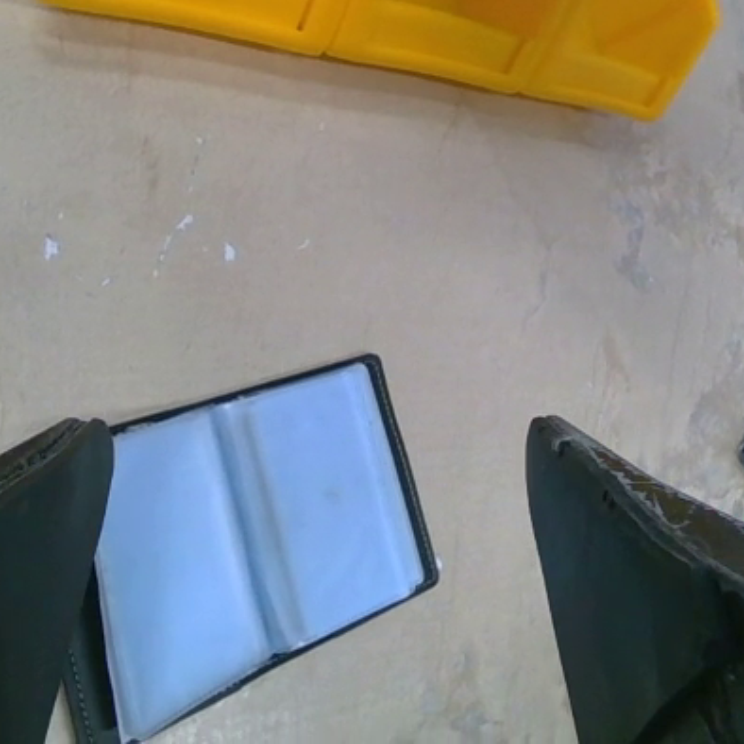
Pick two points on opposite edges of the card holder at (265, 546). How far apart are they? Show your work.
Actual size ~ 9.9 cm
Edges: (189, 407), (263, 670)
Size in the image = sqrt((263 - 189)**2 + (670 - 407)**2) = 273 px
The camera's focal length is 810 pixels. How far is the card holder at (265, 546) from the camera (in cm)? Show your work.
Distance = focal length * actual size / size in the image = 810 * 9.9 / 273 = 29.4 cm
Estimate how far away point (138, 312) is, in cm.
30.1
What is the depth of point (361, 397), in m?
0.341
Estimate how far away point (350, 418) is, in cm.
33.5
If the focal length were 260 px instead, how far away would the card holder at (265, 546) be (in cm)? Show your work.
Distance = focal length * actual size / size in the image = 260 * 9.9 / 273 = 9.4 cm
